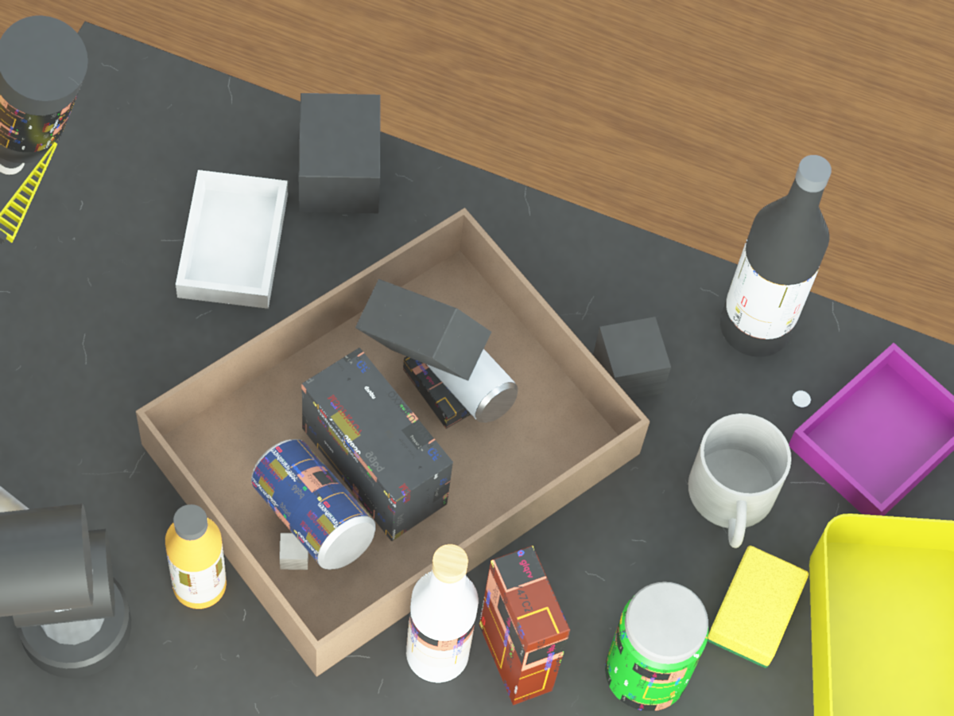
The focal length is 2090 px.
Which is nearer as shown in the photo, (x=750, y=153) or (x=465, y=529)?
(x=465, y=529)

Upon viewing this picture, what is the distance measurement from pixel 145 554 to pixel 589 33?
5.451 feet

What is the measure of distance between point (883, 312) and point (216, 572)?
1.565 meters

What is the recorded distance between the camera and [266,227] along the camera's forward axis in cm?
221.1

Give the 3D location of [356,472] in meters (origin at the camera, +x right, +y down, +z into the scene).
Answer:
(-0.116, 0.110, 2.024)

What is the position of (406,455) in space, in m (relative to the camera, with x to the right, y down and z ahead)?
(-0.067, 0.093, 1.990)

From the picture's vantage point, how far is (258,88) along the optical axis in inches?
90.41

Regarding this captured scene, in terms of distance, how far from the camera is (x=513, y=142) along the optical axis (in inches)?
131.18

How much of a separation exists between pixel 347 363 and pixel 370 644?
0.271 meters

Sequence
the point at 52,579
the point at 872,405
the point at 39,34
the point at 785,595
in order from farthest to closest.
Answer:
1. the point at 872,405
2. the point at 785,595
3. the point at 39,34
4. the point at 52,579

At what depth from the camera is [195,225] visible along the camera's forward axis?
2.188 meters

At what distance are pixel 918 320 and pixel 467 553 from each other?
4.698 feet

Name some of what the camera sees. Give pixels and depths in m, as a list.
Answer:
- mug (738, 472): 2.112 m

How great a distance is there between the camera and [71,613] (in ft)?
6.110

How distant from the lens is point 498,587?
1884 mm

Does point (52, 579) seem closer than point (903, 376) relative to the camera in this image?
Yes

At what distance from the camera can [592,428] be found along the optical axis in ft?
6.975

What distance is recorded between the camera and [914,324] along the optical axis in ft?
10.573
